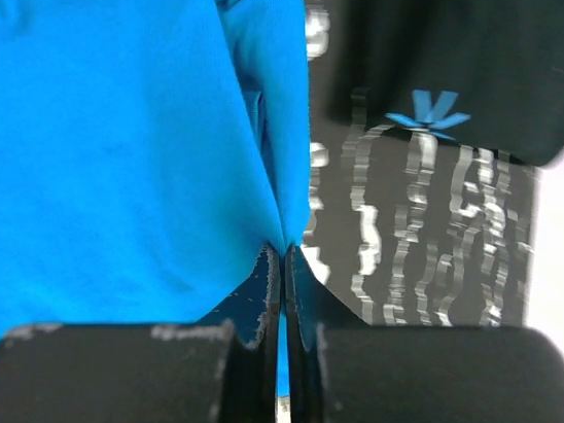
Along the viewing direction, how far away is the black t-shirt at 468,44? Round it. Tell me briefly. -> The black t-shirt at 468,44 has a depth from the camera of 22cm.
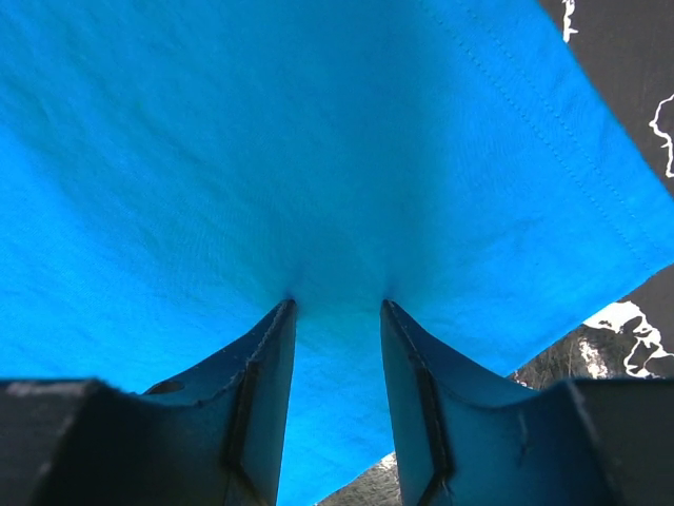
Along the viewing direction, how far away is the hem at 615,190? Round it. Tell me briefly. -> The hem at 615,190 has a depth from the camera of 14cm.
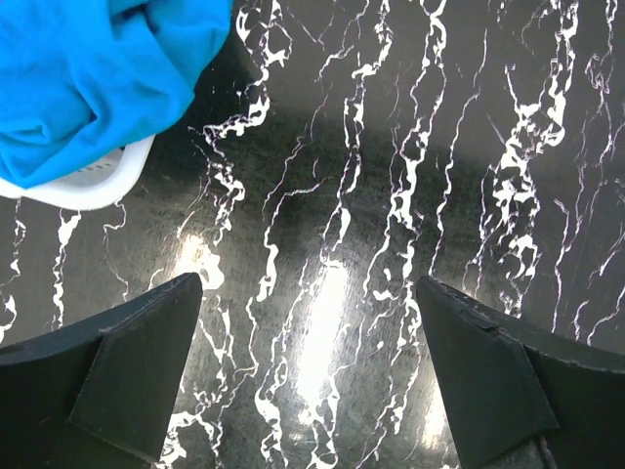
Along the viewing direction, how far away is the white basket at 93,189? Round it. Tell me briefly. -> The white basket at 93,189 has a depth from the camera of 23cm.
